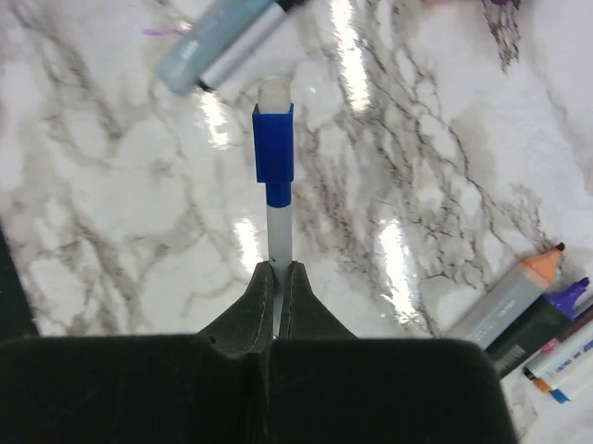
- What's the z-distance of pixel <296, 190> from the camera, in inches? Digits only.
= 9.9
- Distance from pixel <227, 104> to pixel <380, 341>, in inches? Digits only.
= 9.3
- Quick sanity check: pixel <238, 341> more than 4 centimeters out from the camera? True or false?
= True
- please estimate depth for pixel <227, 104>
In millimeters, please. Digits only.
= 245
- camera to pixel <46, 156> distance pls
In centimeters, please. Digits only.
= 26.6
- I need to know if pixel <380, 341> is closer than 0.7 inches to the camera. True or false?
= False
